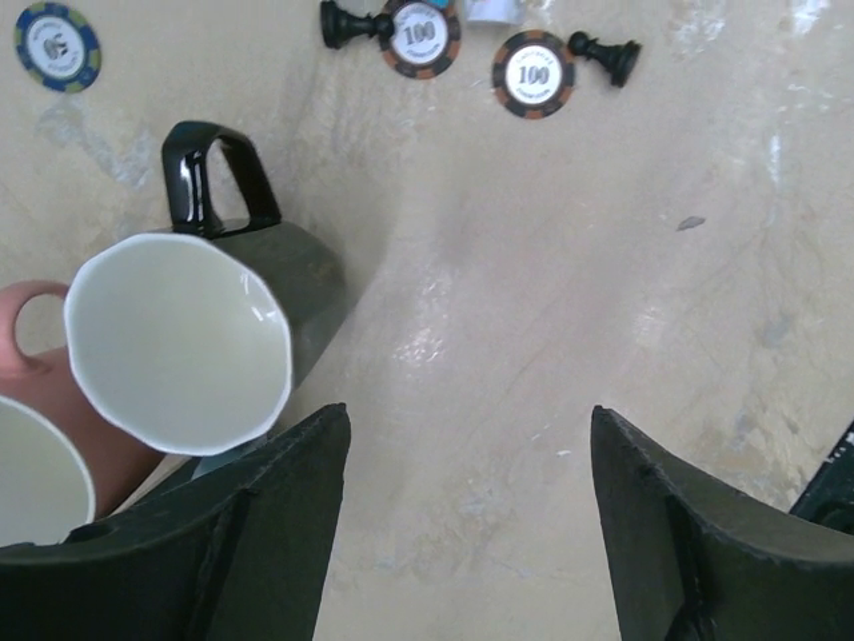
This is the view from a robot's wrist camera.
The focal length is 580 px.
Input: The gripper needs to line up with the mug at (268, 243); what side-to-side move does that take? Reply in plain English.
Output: Measured left/right from the fingertips, the mug at (268, 243) sits 8.4 centimetres left.
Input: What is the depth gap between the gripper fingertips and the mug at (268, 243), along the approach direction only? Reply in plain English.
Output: The forward offset of the mug at (268, 243) from the gripper's fingertips along the tool axis is 9.5 centimetres.
